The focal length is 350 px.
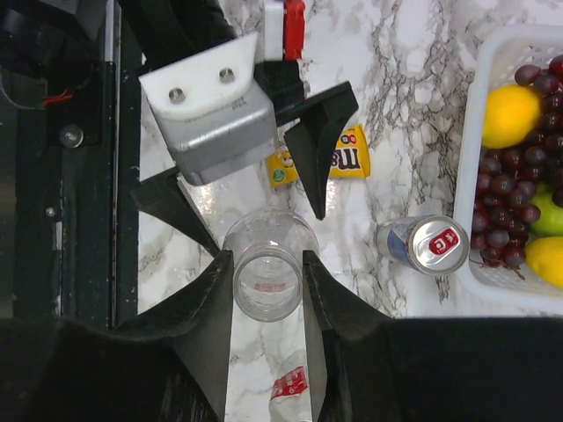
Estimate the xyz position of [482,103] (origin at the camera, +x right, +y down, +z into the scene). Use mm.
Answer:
(186, -103, 321)

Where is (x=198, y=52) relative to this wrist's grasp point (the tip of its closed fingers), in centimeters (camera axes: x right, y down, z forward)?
(-4.2, -11.1, 4.5)

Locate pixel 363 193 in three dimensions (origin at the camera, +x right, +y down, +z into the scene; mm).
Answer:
(99, -23, 427)

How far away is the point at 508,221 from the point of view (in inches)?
13.55

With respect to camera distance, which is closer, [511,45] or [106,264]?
[511,45]

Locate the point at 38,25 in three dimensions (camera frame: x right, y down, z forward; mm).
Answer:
(-236, -180, 329)

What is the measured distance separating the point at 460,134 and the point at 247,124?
385 mm

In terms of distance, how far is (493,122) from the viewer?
1.186 ft

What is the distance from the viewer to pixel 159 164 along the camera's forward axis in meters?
0.440

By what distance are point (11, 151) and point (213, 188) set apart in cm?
27.1

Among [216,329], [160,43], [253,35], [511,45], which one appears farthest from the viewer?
[511,45]

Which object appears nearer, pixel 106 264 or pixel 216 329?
pixel 216 329

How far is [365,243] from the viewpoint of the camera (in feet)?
1.393

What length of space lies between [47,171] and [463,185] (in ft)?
1.605

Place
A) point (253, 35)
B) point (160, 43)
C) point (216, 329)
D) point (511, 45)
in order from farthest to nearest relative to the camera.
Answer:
1. point (511, 45)
2. point (160, 43)
3. point (253, 35)
4. point (216, 329)

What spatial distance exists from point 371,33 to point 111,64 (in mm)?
339

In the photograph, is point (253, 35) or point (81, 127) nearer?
point (253, 35)

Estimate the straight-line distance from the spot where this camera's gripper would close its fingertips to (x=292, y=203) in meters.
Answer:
0.283

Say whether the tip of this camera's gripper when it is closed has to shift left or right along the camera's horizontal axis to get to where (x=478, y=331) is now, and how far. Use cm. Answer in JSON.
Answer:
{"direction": "right", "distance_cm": 2.6}

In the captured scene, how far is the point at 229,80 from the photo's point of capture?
128 millimetres

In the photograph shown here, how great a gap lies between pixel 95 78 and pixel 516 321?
52.0cm

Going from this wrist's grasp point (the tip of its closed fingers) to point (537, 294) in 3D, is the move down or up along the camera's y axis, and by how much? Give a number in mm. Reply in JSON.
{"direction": "down", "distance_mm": 56}

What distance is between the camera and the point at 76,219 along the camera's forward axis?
0.440 m

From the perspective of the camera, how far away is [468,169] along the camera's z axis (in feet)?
1.047

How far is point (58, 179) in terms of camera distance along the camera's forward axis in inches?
17.34

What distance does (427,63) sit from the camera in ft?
1.412

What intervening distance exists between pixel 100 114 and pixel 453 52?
17.91 inches
